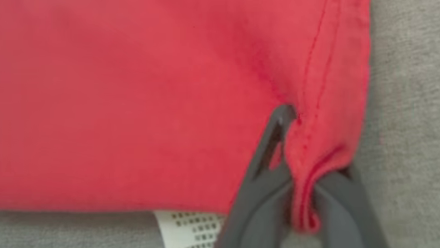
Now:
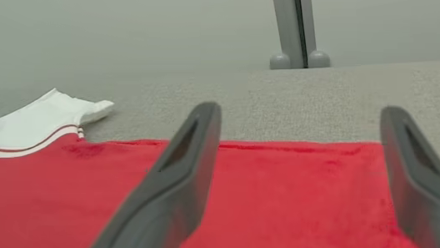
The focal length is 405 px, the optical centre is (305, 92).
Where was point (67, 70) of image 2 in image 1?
out of view
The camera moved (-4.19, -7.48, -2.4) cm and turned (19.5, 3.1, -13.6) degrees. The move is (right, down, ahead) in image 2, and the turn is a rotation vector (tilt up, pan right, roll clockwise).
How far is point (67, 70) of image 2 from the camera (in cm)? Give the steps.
Match in image 1: out of view, so can't triangulate
Depth ≈ 81.2 cm
